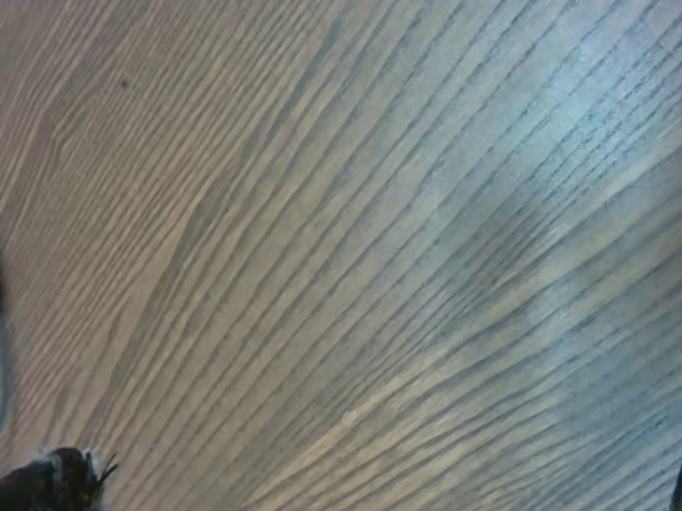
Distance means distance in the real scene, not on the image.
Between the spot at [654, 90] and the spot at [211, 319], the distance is eight inches.
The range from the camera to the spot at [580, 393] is eight inches.
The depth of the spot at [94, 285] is thirteen inches.
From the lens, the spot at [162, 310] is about twelve inches away.
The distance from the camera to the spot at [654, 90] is seven inches.
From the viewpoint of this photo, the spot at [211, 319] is eleven inches away.
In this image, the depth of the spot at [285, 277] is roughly ten inches.
